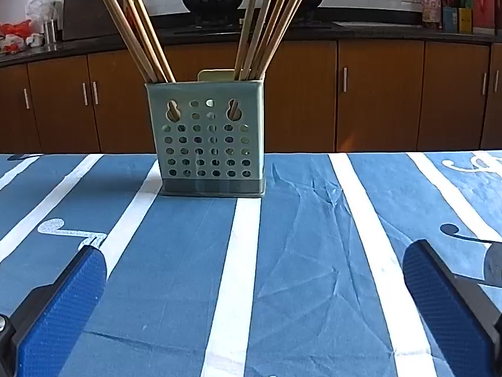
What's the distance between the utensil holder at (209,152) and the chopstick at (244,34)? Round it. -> about 14 cm
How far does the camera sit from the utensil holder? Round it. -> about 41 cm
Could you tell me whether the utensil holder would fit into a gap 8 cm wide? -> no
